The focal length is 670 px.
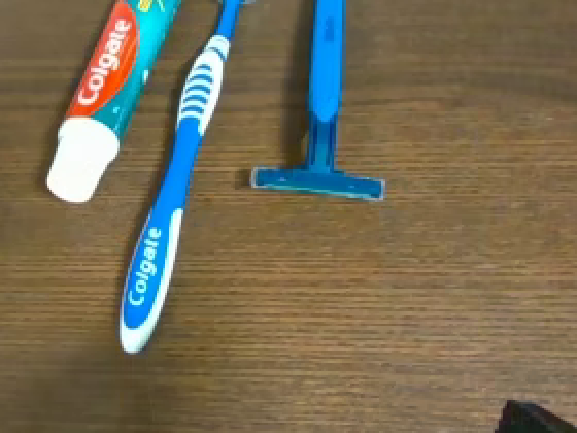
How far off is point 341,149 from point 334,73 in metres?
0.03

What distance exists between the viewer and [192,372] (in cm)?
19.8

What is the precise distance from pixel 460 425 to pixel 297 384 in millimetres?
45

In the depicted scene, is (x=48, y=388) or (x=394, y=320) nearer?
(x=48, y=388)

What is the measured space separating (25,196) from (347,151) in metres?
0.12

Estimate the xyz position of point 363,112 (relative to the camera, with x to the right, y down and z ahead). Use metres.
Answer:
(0.026, -0.038, 0.257)

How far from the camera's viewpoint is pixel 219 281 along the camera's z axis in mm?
215

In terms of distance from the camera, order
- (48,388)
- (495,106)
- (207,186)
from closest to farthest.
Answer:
(48,388) < (207,186) < (495,106)

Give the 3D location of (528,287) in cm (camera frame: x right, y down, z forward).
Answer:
(7.1, 2.1, 22.4)

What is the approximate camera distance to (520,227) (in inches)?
9.28

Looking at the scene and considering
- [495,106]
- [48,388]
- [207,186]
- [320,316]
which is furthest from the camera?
[495,106]

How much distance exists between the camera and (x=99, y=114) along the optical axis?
0.23 metres

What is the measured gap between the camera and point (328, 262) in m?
0.22

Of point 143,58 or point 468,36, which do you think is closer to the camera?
point 143,58

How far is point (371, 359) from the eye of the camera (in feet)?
0.68

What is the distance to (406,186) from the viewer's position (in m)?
0.24

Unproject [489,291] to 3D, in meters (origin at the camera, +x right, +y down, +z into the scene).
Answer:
(0.059, 0.023, 0.222)

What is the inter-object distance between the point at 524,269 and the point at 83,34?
187mm

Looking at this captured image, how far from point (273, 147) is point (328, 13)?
0.06m

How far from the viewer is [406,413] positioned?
0.20 metres

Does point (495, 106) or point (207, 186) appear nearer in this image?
point (207, 186)

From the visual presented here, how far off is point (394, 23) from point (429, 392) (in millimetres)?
151

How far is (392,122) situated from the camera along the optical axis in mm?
255
